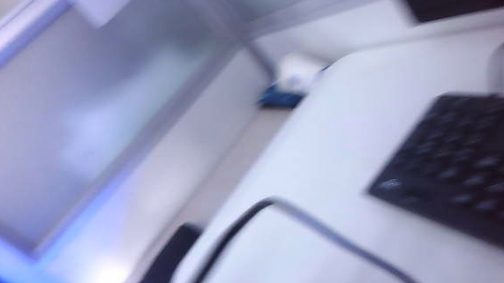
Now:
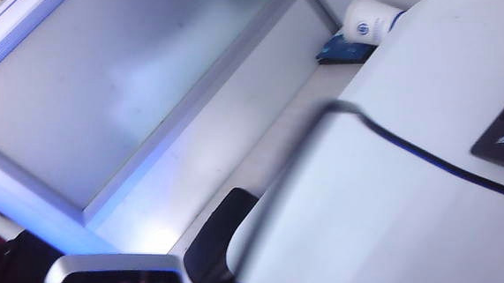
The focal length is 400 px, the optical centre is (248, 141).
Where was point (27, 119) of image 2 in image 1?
out of view
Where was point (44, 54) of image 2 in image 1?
[2, 101]
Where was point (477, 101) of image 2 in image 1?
[371, 148]
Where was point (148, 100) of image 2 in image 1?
[101, 143]
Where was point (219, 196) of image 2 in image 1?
[169, 230]
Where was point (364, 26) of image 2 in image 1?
[295, 79]
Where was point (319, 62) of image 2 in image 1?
[259, 107]
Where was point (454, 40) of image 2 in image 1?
[360, 95]
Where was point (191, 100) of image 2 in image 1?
[142, 141]
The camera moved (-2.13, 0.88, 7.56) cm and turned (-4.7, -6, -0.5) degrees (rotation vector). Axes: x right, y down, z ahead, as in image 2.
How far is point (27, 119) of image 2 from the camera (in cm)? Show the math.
In image 1: out of view, so can't triangulate
Depth by eye ≈ 60.6 cm
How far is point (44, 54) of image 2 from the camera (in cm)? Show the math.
In image 1: (2, 101)
Lens distortion: small
With the camera's turn undone = (2, 101) rotated by (4.7, 6, 0.5) degrees = (55, 69)
Shift in y = 69 − 54 = 15 px
Pixels from centre = 69 − 141 = -72 px
Depth = (focal length × move down − pixels from centre × move ahead) / shift = (400 × 0.88 − (-72) × 7.56) / 15 = (352 − (-544.32)) / 15 = 896.32 / 15 = 59.8 cm
